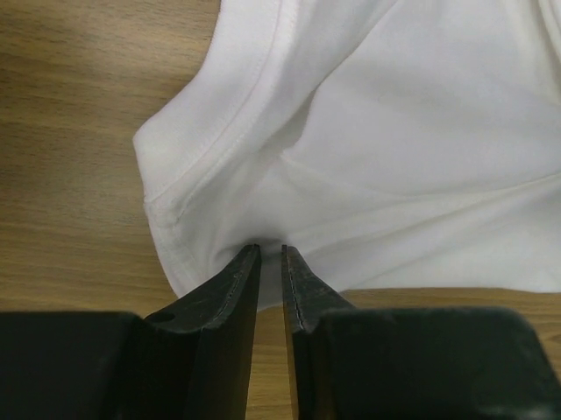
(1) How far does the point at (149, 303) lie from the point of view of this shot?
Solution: The depth is 15.4 cm.
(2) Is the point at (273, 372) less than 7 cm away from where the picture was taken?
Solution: No.
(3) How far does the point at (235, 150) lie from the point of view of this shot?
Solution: Around 13.0 cm.
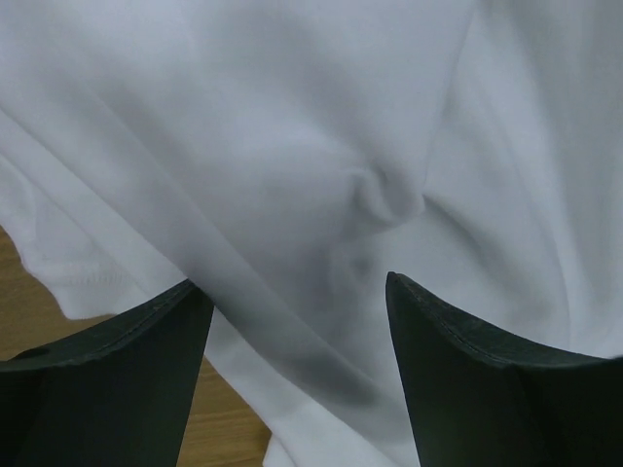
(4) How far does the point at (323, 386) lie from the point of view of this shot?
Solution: The depth is 16.6 cm.
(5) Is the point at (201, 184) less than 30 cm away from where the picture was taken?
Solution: Yes.
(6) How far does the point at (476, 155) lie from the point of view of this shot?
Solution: Around 14.2 cm.
